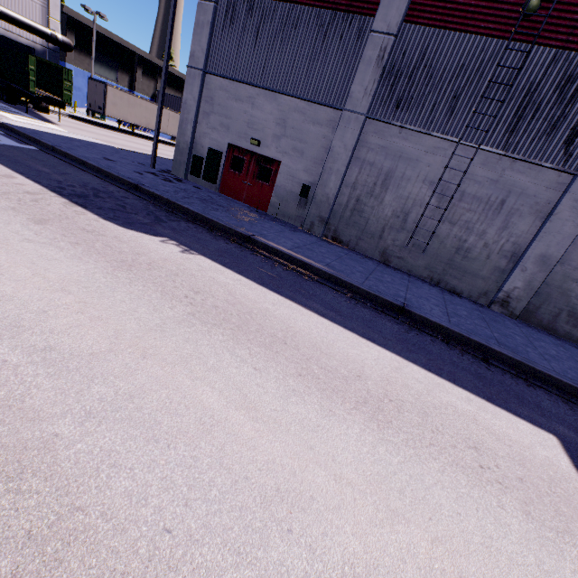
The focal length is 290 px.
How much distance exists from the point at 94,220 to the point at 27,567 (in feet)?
22.5

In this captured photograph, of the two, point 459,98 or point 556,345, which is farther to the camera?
point 459,98

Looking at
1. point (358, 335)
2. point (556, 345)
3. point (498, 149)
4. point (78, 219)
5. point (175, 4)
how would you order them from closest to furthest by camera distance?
point (358, 335) < point (78, 219) < point (556, 345) < point (498, 149) < point (175, 4)

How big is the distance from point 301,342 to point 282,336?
346 mm

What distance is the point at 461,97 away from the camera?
986 cm

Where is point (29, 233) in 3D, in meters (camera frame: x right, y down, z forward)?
(-4.83, -1.03, 5.38)

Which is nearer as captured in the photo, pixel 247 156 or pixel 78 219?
pixel 78 219

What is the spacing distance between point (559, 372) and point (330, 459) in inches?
285

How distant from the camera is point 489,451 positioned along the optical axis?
404 cm

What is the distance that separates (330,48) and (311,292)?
10159 millimetres

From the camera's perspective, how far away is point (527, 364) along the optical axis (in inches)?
269

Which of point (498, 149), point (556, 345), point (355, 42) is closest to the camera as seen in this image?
point (556, 345)

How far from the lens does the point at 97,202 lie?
8180mm

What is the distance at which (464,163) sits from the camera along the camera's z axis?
10.2 meters

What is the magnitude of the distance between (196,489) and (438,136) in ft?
39.8

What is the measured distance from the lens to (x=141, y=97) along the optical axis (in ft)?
100

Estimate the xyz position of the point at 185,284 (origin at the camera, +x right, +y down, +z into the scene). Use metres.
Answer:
(-1.97, -0.08, 5.52)

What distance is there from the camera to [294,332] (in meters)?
5.22

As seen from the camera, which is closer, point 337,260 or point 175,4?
point 337,260

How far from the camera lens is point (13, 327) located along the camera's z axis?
3.32m

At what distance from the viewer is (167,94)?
48312 mm

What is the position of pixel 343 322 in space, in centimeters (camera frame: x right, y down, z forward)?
(118, 73, 626)

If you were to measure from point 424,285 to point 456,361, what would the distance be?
4947mm
